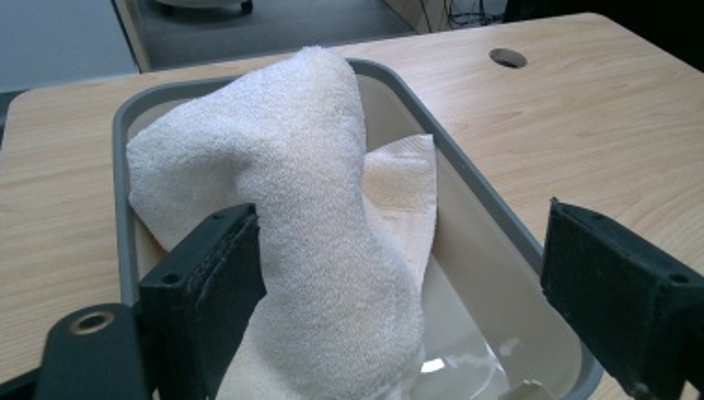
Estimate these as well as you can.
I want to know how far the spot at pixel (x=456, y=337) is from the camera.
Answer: 0.259 metres
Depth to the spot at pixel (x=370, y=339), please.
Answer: 0.161 metres
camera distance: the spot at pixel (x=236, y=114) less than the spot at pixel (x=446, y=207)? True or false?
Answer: true
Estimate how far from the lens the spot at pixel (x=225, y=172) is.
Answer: 0.180 metres
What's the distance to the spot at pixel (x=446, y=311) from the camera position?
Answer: 0.271 metres
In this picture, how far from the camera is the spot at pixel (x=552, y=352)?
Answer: 0.200 metres
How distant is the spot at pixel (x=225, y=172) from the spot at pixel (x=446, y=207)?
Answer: 0.150 metres
